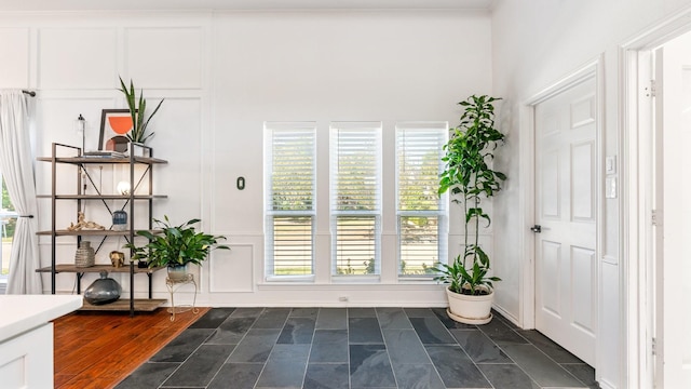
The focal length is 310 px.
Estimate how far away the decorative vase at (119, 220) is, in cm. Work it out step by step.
Edges: (119, 209), (119, 230)
Physical size ≈ 21.4 cm
Size in pixels = 230 − 209 = 21 px
Distance = focal length × physical size ÷ size in pixels = 310 × 21.4 ÷ 21 = 315.9 cm
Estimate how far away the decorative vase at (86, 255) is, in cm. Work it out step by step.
Edges: (84, 240), (84, 267)
Physical size ≈ 27.4 cm
Size in pixels = 267 − 240 = 27 px
Distance = focal length × physical size ÷ size in pixels = 310 × 27.4 ÷ 27 = 314.6 cm
